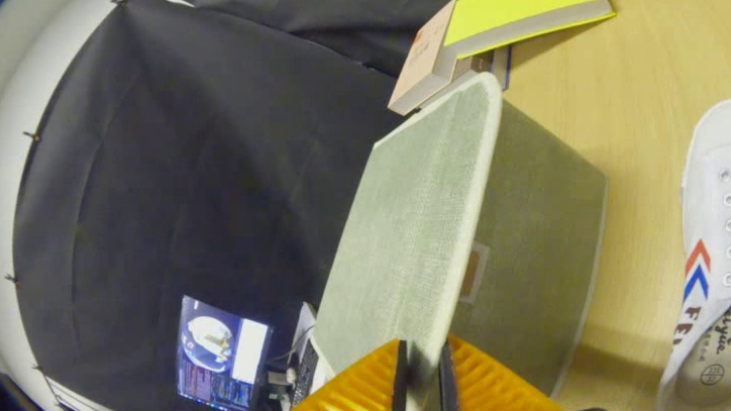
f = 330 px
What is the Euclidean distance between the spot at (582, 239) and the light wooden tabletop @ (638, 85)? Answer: 213mm
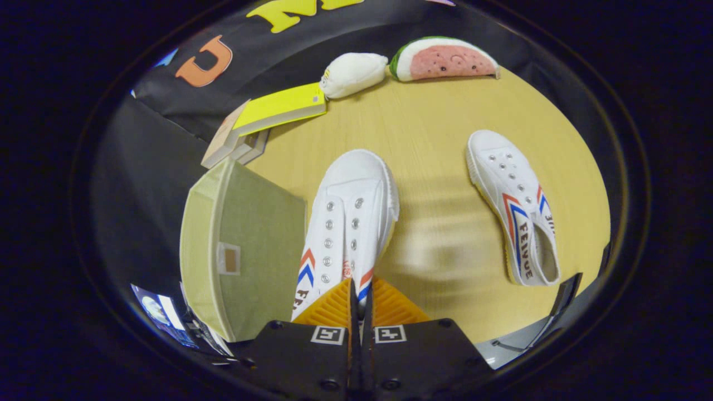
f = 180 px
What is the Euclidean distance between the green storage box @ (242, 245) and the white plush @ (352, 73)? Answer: 451mm
